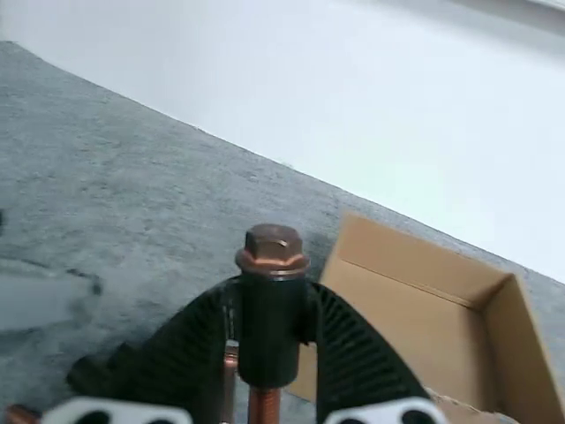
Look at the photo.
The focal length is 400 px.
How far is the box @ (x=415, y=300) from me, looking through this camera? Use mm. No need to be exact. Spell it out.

Three hundred thirty-nine millimetres.

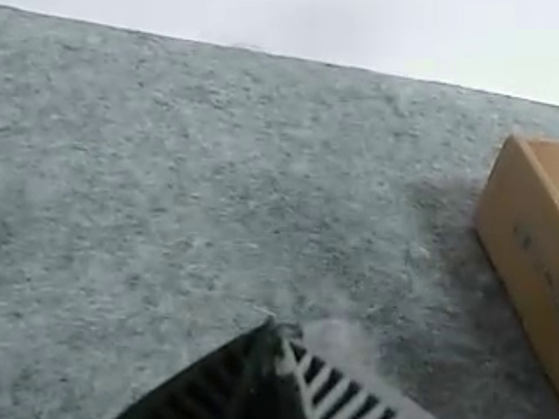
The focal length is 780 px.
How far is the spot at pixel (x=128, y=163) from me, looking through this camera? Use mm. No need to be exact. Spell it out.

Three hundred fifty millimetres.

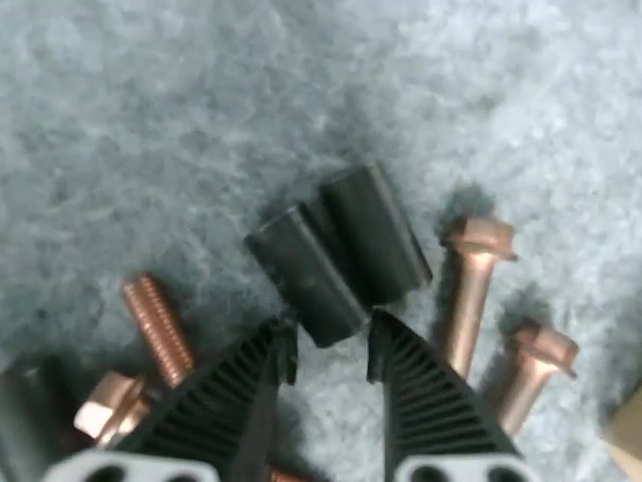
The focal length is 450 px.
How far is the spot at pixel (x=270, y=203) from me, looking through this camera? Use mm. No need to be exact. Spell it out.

One hundred seventeen millimetres.

